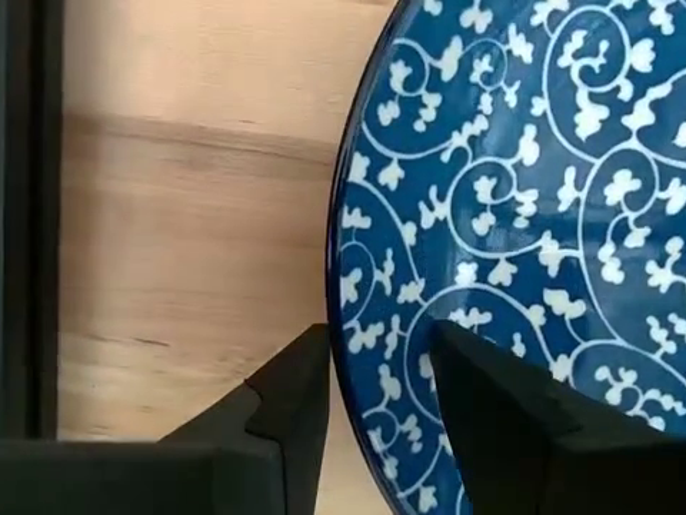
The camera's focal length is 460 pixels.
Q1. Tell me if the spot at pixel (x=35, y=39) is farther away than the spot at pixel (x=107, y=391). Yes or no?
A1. No.

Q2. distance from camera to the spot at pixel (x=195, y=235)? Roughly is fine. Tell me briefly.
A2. About 122 mm from the camera.

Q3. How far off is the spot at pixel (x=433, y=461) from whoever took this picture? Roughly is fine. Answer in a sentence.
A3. It's 112 mm away.

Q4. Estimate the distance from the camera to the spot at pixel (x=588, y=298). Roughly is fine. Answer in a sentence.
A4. It's about 113 mm away.

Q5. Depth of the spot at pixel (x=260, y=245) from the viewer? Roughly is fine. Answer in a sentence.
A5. I'd say 122 mm.

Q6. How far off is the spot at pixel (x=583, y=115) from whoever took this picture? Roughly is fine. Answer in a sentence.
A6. I'd say 111 mm.

